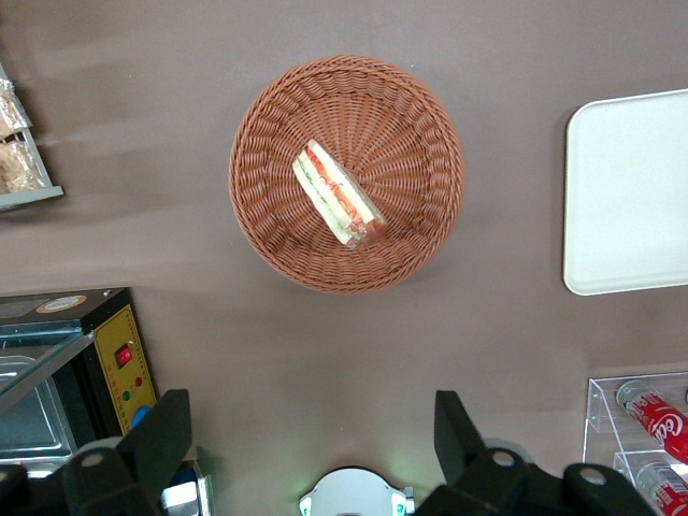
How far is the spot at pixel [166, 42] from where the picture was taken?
about 528mm

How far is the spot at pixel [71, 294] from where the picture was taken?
about 620mm

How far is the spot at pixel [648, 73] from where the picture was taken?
about 518mm

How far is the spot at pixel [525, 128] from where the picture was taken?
about 543mm

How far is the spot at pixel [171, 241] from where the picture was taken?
about 608mm

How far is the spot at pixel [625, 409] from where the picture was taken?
about 651mm

